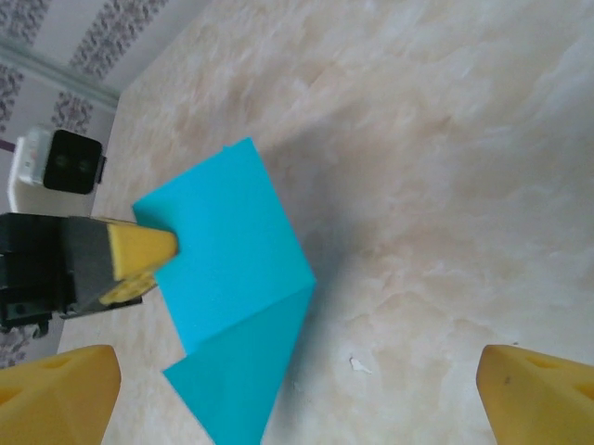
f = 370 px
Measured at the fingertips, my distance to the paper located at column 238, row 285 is 12.6 centimeters.
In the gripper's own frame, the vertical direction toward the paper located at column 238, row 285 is down.
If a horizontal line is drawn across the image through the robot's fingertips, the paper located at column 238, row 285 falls above it.
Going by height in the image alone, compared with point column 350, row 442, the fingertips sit higher.
